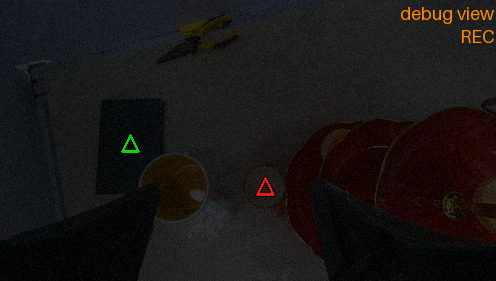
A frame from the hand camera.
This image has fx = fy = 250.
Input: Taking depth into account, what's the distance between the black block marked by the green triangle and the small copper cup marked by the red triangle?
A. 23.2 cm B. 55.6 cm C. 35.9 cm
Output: A. 23.2 cm
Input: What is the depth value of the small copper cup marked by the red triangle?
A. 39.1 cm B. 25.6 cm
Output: A. 39.1 cm
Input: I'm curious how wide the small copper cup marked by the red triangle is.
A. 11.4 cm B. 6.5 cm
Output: B. 6.5 cm
